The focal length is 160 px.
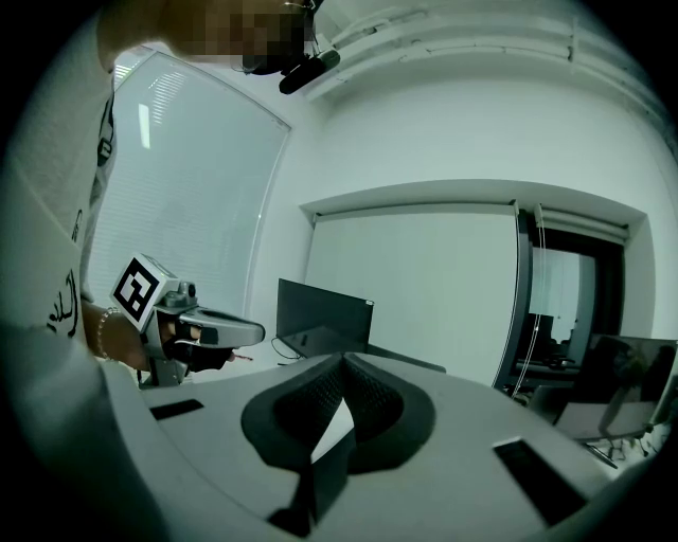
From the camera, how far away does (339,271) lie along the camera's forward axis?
108.1 centimetres

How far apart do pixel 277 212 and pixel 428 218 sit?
3.315 feet

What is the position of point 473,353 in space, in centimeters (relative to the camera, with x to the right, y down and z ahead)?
(62.0, 39.0, 57.9)

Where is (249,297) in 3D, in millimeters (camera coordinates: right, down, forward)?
(-634, 188, 1003)

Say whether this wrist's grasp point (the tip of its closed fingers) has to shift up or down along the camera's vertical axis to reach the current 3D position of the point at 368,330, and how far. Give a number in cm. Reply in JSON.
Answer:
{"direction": "down", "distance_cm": 15.2}

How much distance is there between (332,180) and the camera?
105.7 centimetres

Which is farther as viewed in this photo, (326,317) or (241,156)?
(241,156)

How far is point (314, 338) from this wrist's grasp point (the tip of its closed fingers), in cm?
65.1

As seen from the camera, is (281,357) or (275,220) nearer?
(281,357)

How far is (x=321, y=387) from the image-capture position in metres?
0.076

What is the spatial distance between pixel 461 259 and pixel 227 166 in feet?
4.765

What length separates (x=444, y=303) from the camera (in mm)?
696

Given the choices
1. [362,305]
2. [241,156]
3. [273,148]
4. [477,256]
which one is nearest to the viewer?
[362,305]

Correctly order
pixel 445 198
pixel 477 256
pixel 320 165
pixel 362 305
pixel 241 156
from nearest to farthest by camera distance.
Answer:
pixel 362 305 < pixel 477 256 < pixel 445 198 < pixel 241 156 < pixel 320 165

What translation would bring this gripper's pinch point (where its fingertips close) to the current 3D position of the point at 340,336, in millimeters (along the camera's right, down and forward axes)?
(3, 200, 483)

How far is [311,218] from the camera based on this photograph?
1.330 metres

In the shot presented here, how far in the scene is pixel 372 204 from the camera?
985 millimetres

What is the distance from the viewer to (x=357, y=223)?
1050 millimetres

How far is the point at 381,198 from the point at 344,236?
0.355 m

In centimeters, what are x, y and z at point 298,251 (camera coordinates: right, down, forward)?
(-35.3, -15.7, 126.6)

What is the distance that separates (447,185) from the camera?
2.109 ft

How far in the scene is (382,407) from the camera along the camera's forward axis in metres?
0.064

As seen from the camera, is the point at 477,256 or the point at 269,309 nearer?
the point at 477,256

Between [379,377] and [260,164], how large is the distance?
4.397 ft

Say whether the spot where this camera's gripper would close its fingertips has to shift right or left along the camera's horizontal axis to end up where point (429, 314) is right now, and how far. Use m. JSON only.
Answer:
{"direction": "right", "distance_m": 0.448}

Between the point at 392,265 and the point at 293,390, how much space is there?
876mm

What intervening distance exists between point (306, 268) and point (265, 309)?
474 mm
